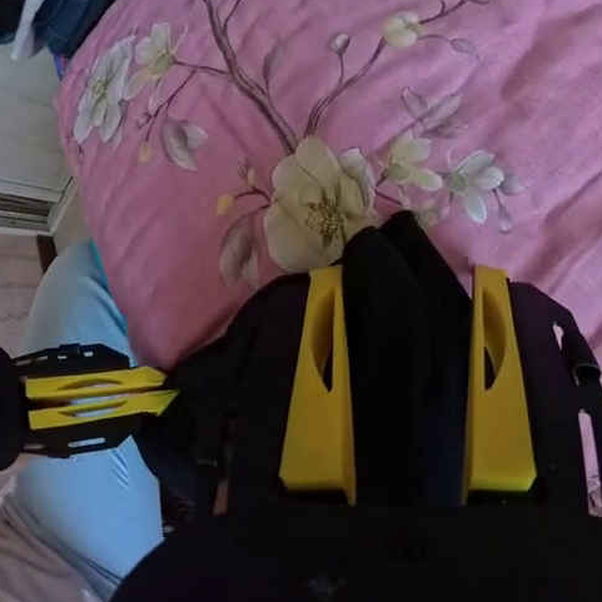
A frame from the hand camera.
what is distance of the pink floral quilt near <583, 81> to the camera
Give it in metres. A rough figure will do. 0.15 meters.
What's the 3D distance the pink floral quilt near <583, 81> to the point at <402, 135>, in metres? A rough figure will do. 0.13 meters.
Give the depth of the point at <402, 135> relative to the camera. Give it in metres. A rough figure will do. 0.20 meters.
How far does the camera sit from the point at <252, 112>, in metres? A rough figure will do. 0.25 meters.
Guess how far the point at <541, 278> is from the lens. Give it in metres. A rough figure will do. 0.16 meters.
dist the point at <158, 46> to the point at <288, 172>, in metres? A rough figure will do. 0.25 meters.
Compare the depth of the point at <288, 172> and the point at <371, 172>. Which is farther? The point at <288, 172>.
